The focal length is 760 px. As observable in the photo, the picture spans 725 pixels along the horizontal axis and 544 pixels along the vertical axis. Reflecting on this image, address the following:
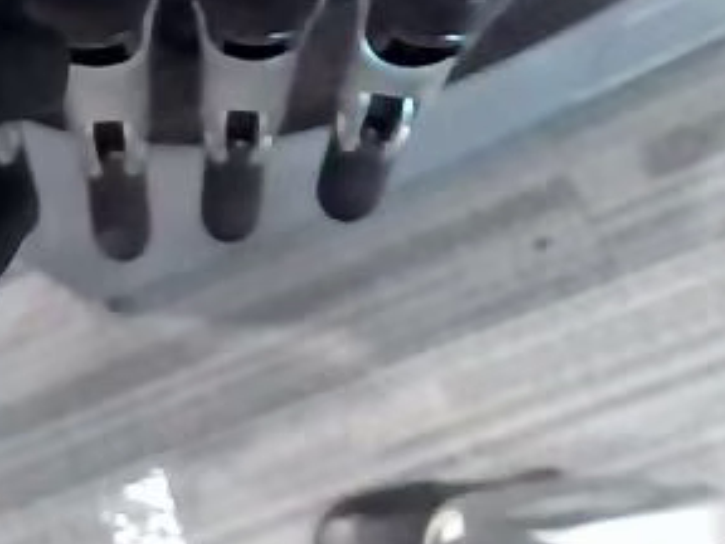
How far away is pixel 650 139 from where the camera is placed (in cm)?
61.1

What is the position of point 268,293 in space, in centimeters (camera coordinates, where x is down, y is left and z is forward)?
(1.6, 7.2, 58.0)

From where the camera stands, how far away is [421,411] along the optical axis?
564mm

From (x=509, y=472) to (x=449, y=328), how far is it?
110 mm

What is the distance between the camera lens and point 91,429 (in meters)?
0.556

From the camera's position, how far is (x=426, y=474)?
0.555 metres

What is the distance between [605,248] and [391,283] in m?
0.151

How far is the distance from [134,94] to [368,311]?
0.450 meters

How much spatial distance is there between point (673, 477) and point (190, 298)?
1.195ft

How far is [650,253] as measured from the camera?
0.592 meters

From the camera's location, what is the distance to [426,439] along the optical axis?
0.559m

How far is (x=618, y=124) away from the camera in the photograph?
61.2 cm

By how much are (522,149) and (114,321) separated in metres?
0.335

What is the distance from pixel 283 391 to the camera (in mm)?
565

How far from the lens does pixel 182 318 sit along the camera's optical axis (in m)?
0.575

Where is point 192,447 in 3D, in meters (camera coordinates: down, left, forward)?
(0.134, 0.128, 0.556)

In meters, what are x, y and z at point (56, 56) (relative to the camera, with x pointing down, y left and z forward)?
(-0.017, 0.024, 0.057)

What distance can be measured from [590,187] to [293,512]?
32.2 centimetres
